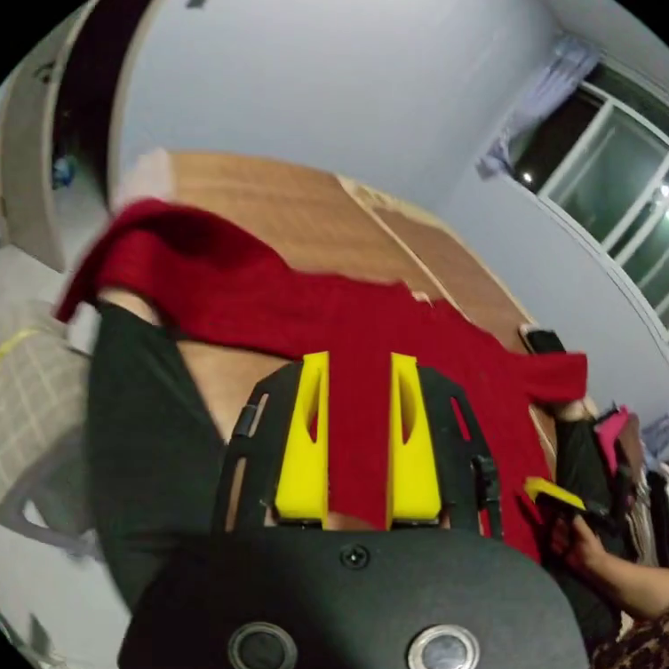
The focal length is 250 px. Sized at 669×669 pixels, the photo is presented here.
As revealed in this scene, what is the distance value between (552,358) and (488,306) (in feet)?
1.171

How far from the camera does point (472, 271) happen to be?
3.616 ft

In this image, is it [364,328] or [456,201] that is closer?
[364,328]

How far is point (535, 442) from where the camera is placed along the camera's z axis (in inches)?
18.01

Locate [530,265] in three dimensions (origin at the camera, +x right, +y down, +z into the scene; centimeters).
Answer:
(163.1, -63.7, 165.9)

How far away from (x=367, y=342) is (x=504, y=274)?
81.13 inches

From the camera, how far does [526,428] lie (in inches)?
18.75

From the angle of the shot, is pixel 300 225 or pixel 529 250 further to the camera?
pixel 529 250

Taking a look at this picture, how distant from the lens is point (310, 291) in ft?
1.580

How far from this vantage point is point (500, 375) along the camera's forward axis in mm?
574

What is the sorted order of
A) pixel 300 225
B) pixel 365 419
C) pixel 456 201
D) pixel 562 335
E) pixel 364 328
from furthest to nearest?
1. pixel 456 201
2. pixel 562 335
3. pixel 300 225
4. pixel 364 328
5. pixel 365 419

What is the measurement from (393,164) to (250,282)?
205.5cm

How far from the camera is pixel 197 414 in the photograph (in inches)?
8.91

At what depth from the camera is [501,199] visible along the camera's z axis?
5.919ft

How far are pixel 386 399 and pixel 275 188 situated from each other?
79.2 cm

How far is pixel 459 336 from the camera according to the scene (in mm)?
610

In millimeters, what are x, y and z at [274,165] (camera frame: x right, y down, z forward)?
(-264, -728, 932)

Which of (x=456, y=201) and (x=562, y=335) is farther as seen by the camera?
(x=456, y=201)

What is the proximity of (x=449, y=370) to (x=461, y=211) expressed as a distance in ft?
7.617

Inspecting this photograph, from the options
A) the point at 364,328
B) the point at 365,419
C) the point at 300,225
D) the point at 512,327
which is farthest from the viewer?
the point at 512,327

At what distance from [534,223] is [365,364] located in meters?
2.279

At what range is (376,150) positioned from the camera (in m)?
1.657

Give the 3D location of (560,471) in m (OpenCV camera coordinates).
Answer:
(0.621, 0.361, 0.433)
